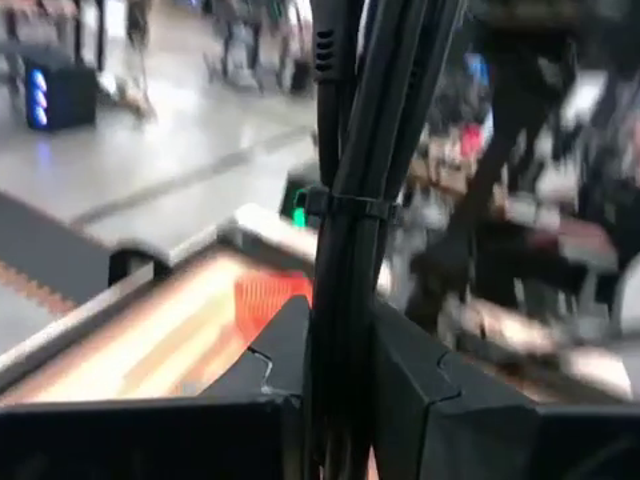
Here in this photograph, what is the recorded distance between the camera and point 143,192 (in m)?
2.803

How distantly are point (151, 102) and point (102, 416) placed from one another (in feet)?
16.561

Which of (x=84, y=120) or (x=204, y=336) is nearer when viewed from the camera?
(x=204, y=336)

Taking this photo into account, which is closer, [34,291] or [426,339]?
[426,339]

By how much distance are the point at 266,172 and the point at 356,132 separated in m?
3.636

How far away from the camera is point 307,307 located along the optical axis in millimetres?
96

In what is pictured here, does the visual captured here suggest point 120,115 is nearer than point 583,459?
No

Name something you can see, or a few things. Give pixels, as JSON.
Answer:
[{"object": "black cable", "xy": [343, 228]}]

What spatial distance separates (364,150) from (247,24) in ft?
20.781

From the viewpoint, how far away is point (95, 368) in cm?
48.2

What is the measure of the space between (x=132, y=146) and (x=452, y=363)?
377.7 cm

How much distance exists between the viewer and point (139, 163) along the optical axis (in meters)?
3.188

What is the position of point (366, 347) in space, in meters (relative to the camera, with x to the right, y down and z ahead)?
(0.009, 0.022, 0.087)

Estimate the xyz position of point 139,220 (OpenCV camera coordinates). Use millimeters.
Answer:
(-1064, -114, 2502)

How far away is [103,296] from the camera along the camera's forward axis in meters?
0.567

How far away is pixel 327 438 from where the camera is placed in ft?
0.286

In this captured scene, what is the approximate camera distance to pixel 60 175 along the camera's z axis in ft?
8.855

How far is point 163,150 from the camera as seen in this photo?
138.43 inches
